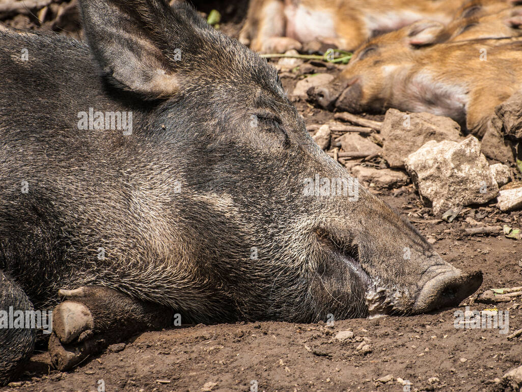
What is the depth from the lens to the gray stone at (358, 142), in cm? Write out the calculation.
Opposite edges: (340, 145), (381, 147)
Physical span across the view: about 30.5 cm
Span in the image = sqrt((381 - 340)^2 + (147 - 145)^2) = 41 px
Focal length: about 620 px
Depth = focal length * physical span / span in the image = 620 * 30.5 / 41 = 461.2 cm
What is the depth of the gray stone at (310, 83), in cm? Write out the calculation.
Opposite edges: (293, 97), (328, 73)
Physical span across the view: about 37.7 cm
Span in the image = sqrt((328 - 293)^2 + (97 - 73)^2) = 42 px
Depth = focal length * physical span / span in the image = 620 * 37.7 / 42 = 556.5 cm
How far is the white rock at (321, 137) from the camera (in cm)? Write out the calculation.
Opposite edges: (330, 128), (316, 143)
Physical span across the view: about 15.9 cm
Span in the image = sqrt((330 - 316)^2 + (143 - 128)^2) = 21 px
Depth = focal length * physical span / span in the image = 620 * 15.9 / 21 = 469.4 cm
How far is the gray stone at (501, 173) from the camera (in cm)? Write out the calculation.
Opposite edges: (496, 163), (506, 184)
Physical span across the view: about 15.3 cm
Span in the image = sqrt((506 - 496)^2 + (184 - 163)^2) = 23 px
Depth = focal length * physical span / span in the image = 620 * 15.3 / 23 = 412.4 cm
